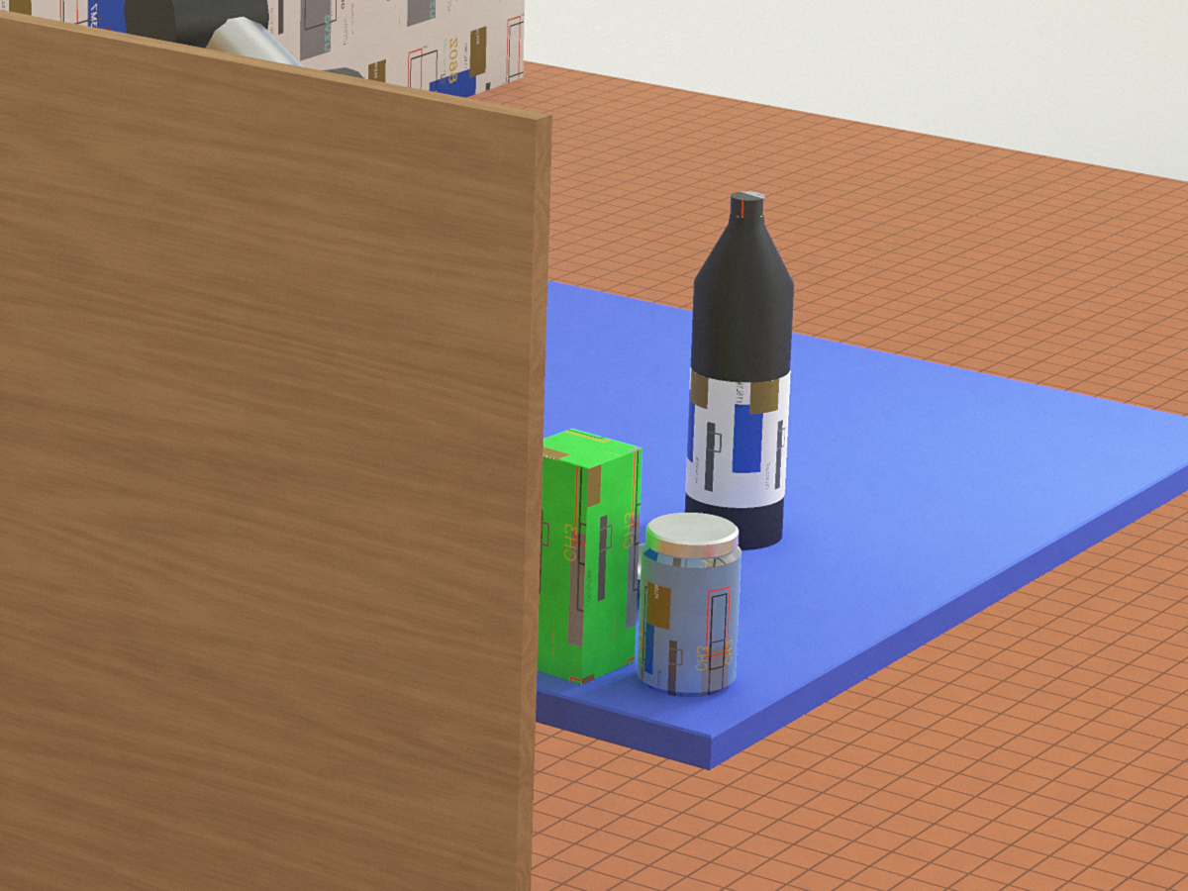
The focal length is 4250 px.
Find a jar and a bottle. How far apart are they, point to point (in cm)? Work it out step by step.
Jar: pixel (689, 605), depth ≈ 337.3 cm
Bottle: pixel (741, 379), depth ≈ 368.7 cm
Difference across the image ≈ 19.1 cm
Depth difference = 368.7 - 337.3 = 31.4 cm
Straight-line distance = √(difference across the image² + depth difference²) = √(19.1² + 31.4²) = 36.8 cm
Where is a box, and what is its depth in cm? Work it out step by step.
Pixel: (588, 555)
Opposite edges: (584, 683), (593, 435)
Span in the image = √((593 - 584)² + (683 - 435)²) = 248 px
Actual span ≈ 20.0 cm
Distance = focal length · actual span / span in the image = 4250 · 20.0 / 248 = 342.7 cm
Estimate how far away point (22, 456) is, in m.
3.266
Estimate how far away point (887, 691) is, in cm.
568.6
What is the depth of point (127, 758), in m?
3.285
